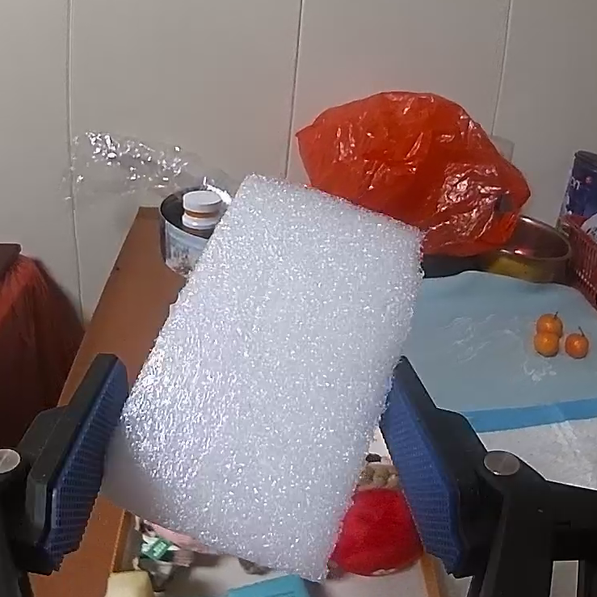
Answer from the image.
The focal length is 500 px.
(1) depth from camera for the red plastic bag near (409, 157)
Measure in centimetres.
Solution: 63.6 centimetres.
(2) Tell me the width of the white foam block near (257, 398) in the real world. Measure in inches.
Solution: 2.0 inches.
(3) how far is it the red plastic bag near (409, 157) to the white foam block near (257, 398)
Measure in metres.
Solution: 0.597 metres.
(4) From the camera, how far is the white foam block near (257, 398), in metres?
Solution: 0.099 metres.
